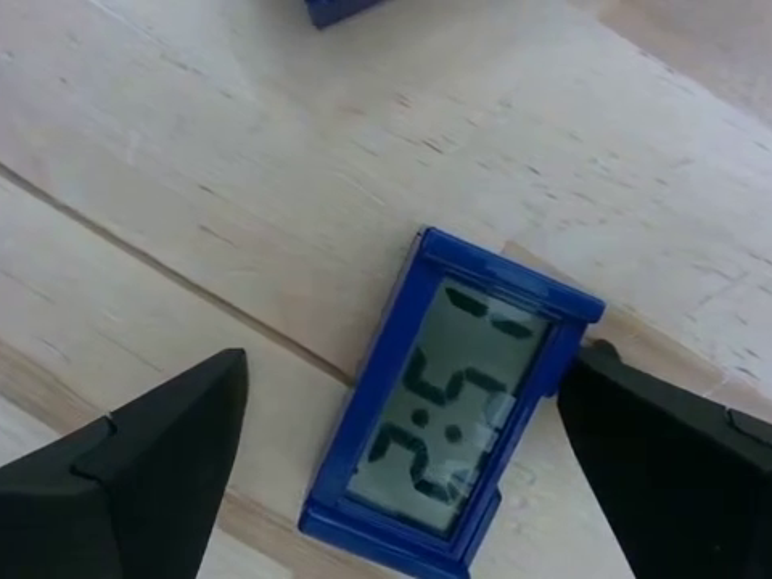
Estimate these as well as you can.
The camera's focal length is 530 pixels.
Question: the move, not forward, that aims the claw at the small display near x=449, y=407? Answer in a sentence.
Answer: Lining up the fingers on the small display near x=449, y=407 means moving them 0.6 cm to the right and 0.2 cm down.

